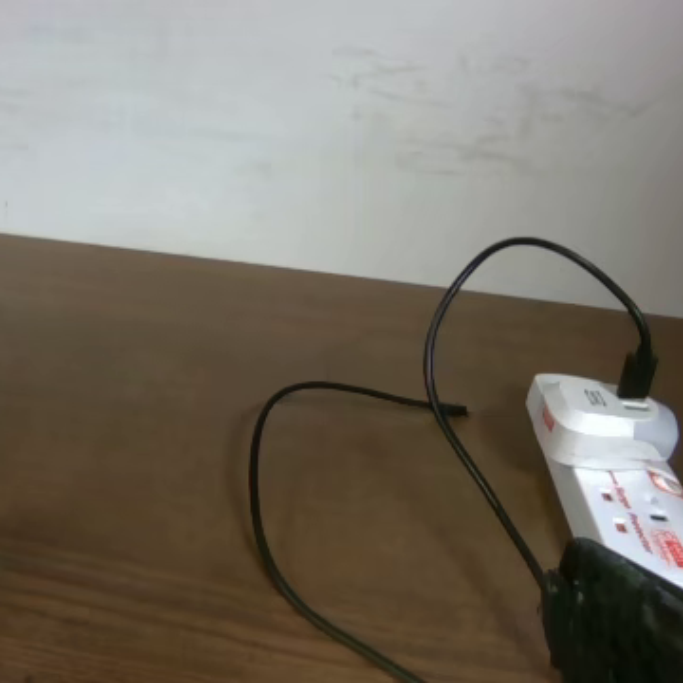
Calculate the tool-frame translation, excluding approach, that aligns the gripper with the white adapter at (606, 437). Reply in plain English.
To center the white adapter at (606, 437) on the tool axis, the gripper moves 0.186 m to the right and 0.118 m down.

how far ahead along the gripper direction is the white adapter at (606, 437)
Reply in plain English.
The forward offset of the white adapter at (606, 437) from the gripper's fingertips along the tool axis is 0.214 m.

